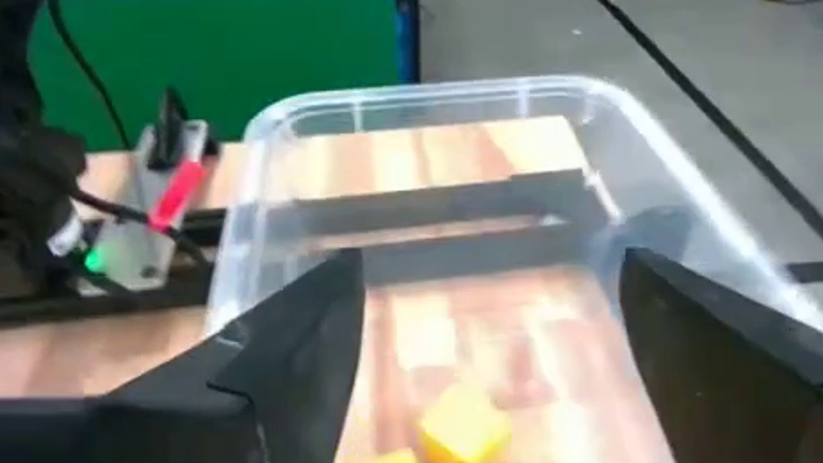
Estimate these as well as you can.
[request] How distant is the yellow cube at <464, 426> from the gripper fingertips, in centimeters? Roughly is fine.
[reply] I estimate 19 cm.
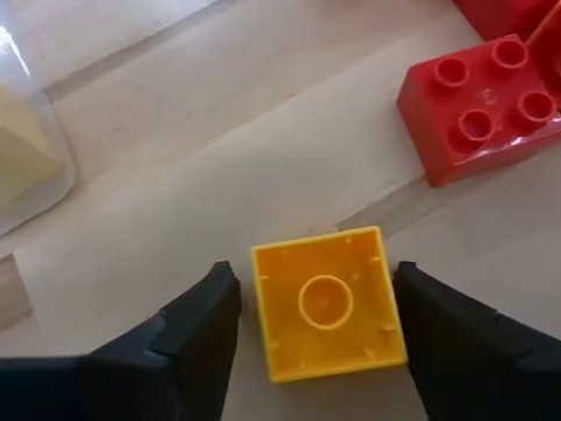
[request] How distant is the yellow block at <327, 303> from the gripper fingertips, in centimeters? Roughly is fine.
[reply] I estimate 2 cm.
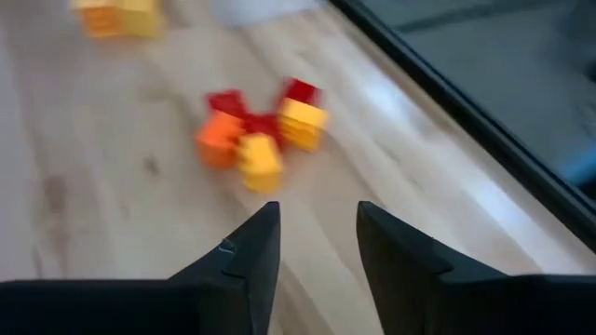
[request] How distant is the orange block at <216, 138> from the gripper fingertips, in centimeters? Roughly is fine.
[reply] I estimate 14 cm.
